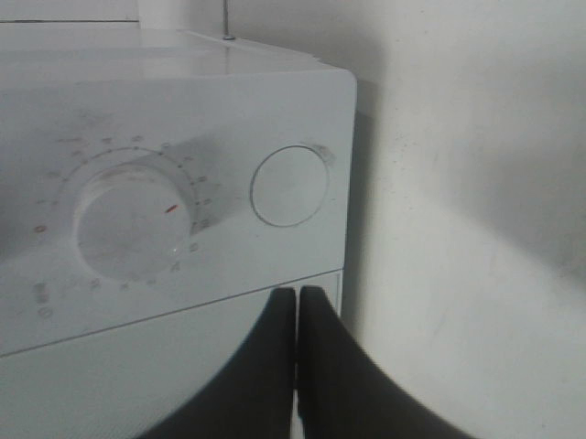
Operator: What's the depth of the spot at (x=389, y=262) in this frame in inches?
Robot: 8.3
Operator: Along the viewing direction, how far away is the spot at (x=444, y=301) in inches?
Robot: 7.0
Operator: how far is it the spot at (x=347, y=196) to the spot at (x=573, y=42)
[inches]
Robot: 4.1
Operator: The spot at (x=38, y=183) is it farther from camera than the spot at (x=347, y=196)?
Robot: No
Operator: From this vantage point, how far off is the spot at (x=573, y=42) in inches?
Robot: 4.7
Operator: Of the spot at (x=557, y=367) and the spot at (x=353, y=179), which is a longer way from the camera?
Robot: spot at (x=353, y=179)
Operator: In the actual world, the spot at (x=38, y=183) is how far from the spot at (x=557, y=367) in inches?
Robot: 6.7
